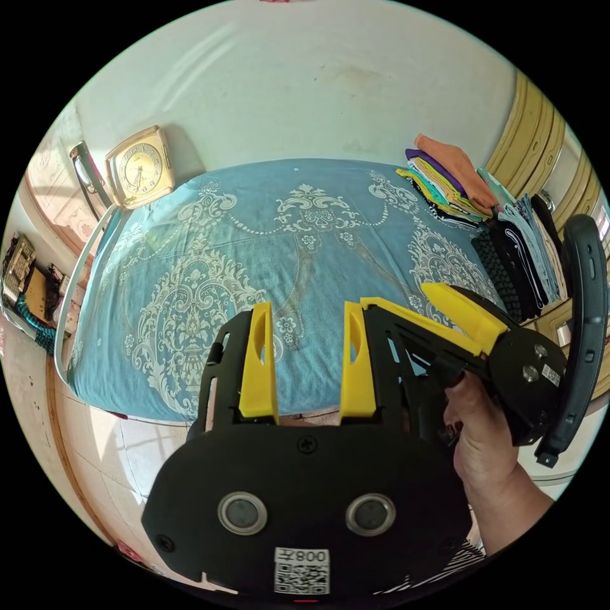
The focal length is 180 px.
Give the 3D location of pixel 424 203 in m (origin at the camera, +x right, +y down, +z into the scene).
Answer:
(0.608, -0.558, 0.713)

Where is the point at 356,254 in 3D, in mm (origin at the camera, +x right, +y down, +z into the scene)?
(154, -178, 539)

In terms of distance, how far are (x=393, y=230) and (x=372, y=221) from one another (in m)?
0.086

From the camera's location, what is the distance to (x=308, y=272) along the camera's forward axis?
0.504 meters

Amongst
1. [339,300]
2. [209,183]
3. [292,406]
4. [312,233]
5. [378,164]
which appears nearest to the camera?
[292,406]

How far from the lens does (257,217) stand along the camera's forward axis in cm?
59.0

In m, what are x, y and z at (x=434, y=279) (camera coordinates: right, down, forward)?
(0.435, -0.108, 0.517)

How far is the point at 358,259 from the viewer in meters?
0.531

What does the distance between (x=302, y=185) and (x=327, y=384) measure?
2.585ft

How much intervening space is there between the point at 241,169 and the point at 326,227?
0.652 metres

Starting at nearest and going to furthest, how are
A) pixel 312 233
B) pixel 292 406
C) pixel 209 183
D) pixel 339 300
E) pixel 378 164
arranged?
pixel 292 406 → pixel 339 300 → pixel 312 233 → pixel 209 183 → pixel 378 164

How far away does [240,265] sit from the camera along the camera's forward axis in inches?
19.88

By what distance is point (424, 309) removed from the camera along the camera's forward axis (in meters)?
0.468

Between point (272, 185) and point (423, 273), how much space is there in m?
0.713

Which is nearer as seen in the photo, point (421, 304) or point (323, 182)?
point (421, 304)

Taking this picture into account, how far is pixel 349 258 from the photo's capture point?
0.531 metres

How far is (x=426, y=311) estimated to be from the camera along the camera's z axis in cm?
46.4

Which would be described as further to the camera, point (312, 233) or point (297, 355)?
point (312, 233)

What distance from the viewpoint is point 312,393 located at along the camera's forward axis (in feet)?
1.222

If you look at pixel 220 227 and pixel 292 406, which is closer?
pixel 292 406

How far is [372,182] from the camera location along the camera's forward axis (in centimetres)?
73.8

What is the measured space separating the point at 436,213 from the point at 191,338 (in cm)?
112.9

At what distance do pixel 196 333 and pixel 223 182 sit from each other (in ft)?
2.488
